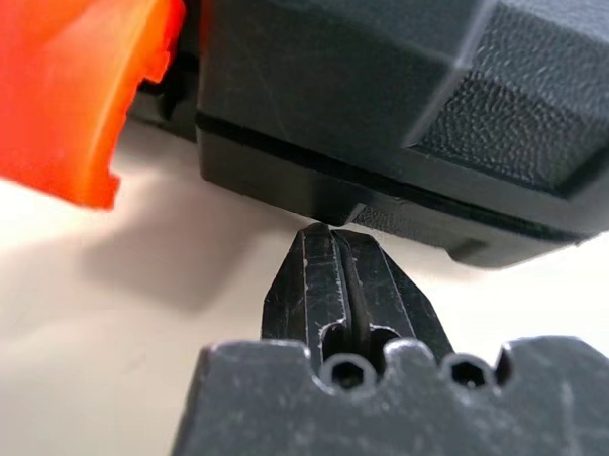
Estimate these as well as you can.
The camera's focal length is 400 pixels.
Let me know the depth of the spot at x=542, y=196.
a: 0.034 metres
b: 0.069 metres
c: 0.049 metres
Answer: b
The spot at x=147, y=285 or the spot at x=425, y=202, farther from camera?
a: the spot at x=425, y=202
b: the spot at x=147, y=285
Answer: b
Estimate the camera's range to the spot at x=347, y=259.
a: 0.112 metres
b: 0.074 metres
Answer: b
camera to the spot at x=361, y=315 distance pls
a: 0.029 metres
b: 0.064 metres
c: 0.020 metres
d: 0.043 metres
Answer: b
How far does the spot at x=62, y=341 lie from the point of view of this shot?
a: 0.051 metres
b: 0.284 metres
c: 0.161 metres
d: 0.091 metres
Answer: d
